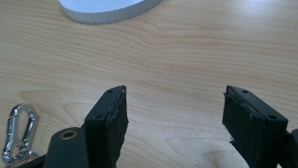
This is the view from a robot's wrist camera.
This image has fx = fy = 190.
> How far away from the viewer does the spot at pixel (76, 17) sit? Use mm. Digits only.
252
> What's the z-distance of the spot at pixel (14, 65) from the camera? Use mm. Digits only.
220
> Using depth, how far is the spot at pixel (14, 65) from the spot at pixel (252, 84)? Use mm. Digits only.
252
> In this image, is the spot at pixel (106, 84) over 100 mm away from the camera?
Yep.
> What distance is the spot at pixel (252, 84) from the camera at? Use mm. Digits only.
153
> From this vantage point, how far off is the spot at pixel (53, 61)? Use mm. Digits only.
213
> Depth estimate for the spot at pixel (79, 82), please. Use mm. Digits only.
188
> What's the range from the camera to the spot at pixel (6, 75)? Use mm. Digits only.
213
